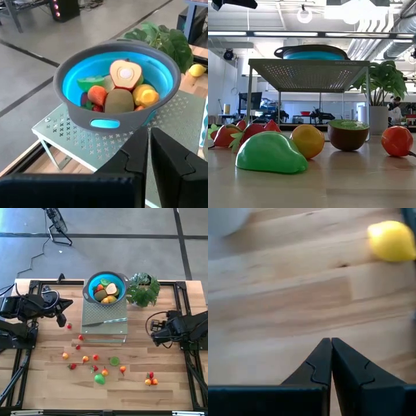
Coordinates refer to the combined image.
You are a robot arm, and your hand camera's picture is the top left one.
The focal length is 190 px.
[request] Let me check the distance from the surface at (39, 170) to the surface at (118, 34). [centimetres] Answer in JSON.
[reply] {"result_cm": 279.3}
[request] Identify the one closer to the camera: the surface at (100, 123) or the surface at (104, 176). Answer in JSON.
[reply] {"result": "surface at (104, 176)"}
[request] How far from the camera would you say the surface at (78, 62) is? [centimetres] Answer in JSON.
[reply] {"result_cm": 35.1}
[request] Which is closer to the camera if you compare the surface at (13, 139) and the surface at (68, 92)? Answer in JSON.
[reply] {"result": "surface at (68, 92)"}
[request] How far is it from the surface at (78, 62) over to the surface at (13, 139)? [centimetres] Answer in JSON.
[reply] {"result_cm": 148.4}
